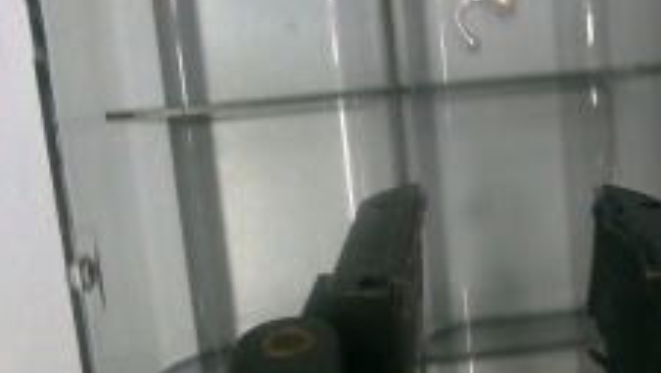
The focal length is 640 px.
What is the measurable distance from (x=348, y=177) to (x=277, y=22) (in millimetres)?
41

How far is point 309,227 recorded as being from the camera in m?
0.161

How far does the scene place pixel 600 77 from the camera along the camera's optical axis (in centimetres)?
15.1

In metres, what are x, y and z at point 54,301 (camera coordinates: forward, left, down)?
(0.171, 0.067, 0.029)

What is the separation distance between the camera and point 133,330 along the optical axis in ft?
0.554

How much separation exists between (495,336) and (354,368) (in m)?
0.091

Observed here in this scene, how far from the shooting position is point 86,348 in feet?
0.559

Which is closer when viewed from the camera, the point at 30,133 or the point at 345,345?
the point at 345,345

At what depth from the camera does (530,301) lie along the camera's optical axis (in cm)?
15.6

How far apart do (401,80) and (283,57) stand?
29 mm

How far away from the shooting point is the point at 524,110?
0.153 metres

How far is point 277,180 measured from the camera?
0.530 ft

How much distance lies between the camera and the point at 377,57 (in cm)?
15.7

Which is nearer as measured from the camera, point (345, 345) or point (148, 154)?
point (345, 345)

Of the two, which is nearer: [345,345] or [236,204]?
[345,345]

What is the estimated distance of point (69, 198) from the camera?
0.168 meters

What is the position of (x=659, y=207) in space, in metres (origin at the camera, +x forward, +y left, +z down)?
(0.089, -0.049, 0.003)

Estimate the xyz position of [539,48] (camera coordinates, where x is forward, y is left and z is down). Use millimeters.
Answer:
(152, -51, -34)

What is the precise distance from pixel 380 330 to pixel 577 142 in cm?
9.9

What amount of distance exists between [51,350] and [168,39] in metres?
0.083
